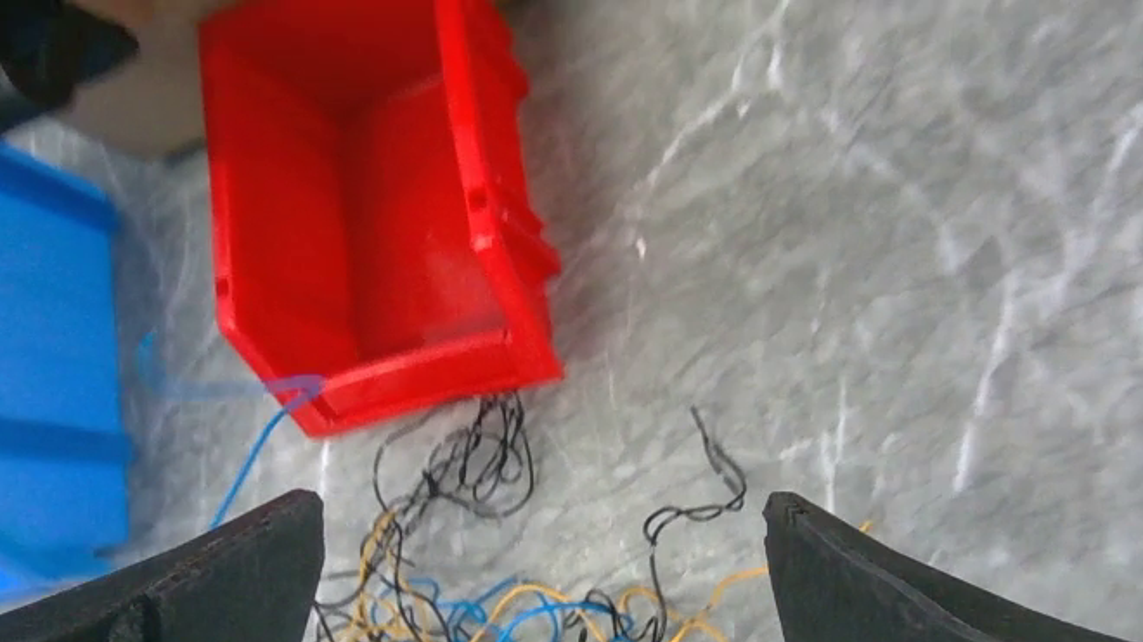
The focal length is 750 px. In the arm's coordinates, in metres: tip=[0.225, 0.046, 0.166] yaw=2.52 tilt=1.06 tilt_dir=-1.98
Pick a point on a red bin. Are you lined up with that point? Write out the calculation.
Red bin: pixel (359, 208)
Going straight down, the gripper lands at: (695, 515)
Gap right in the image ≈ -0.161 m
Gap up in the image ≈ 0.151 m
Image right, in the arm's axes = (cos(yaw), sin(yaw)) = (cos(2.52), sin(2.52)) = (-0.813, 0.582)
Image up, in the arm's axes = (-sin(yaw), cos(yaw)) = (-0.582, -0.813)
Move = gap right * image right + gap up * image up = -0.161 * (-0.813, 0.582) + 0.151 * (-0.582, -0.813) = (0.043, -0.216) m
Goal = tip + move = (0.225, 0.046) + (0.043, -0.216) = (0.268, -0.170) m
Length of the move = sqrt(0.043^2 + (-0.216)^2) = 0.220 m
Lined up (within 0.02 m)? 0.220 >= 0.02, so no
